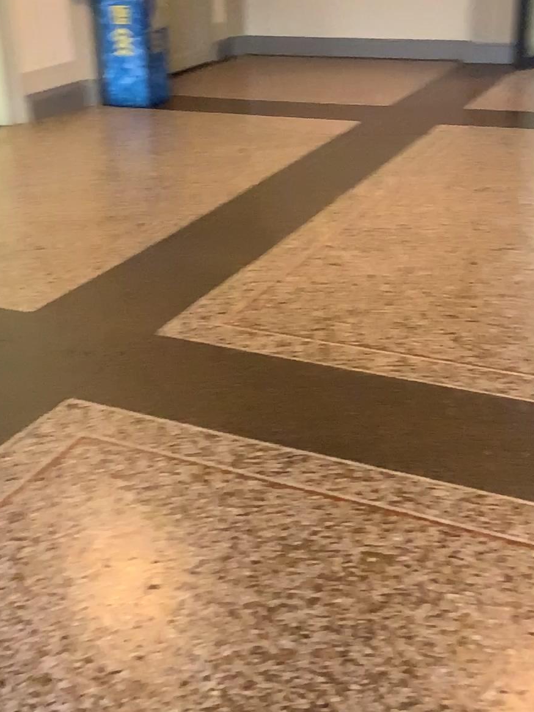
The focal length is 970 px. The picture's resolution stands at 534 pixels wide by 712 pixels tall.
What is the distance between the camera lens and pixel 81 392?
3.12 metres

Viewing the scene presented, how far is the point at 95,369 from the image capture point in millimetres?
3264

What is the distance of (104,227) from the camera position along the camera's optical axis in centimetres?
467

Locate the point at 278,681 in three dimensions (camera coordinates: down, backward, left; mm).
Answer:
(655, -1984, -23)

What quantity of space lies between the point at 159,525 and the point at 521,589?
882mm

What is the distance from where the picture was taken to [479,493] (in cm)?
258

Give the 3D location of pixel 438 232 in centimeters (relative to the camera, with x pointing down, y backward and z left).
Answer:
(-57, -451, -79)

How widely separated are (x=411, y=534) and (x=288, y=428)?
1.95 ft

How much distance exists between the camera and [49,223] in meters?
4.75

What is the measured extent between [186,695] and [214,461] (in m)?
0.87

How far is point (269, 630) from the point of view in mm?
2121

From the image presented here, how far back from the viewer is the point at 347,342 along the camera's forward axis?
343 cm

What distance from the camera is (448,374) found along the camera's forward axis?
3.19 meters

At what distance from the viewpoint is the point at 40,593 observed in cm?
223

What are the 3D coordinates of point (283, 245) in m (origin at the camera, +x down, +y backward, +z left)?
(-0.50, -4.37, -0.07)
